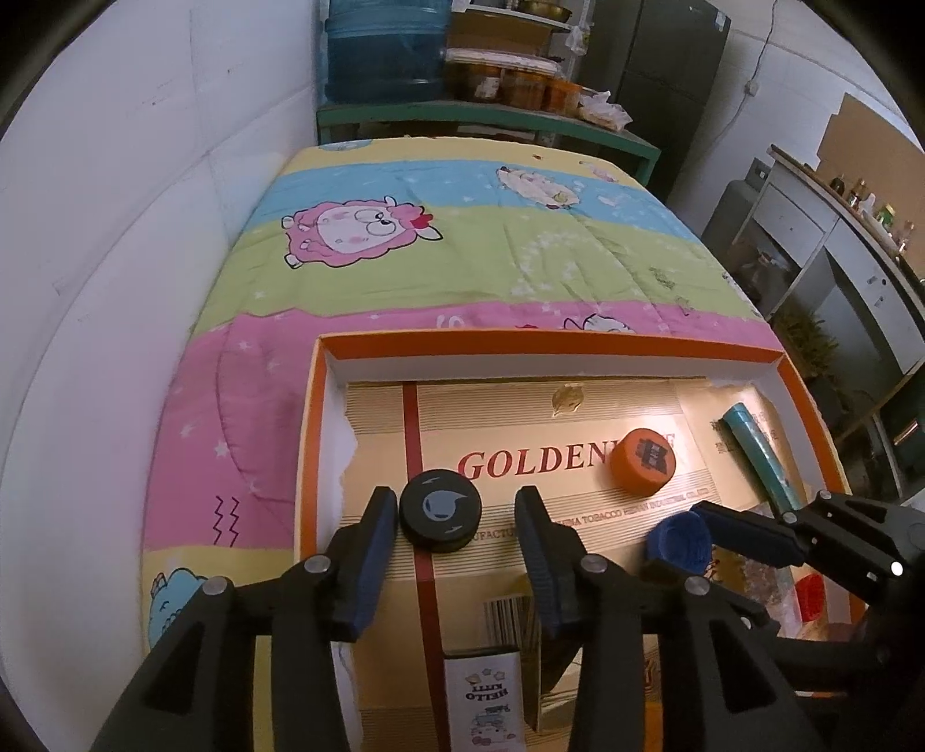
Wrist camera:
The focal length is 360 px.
Input: To move the yellow-orange cap at [643, 463] off the picture by the shortest route, should it be slid right or left?
Output: right
Input: Rotate this image 180 degrees: would the yellow-orange cap at [643, 463] then appear higher than the Hello Kitty lighter?
Output: no
Input: Suppose the yellow-orange cap at [643, 463] is pushed on its left side, camera view. Does it slide toward the Hello Kitty lighter?
Output: no
Input: Suppose you tipped the photo onto its side so its top edge faced right. Which of the Hello Kitty lighter or the yellow-orange cap at [643, 463] would sit nearer the left edge?
Output: the Hello Kitty lighter
Input: In a depth visualization where nearer surfaces are drawn brighter, which would appear brighter, the Hello Kitty lighter or the yellow-orange cap at [643, 463]?
Output: the Hello Kitty lighter
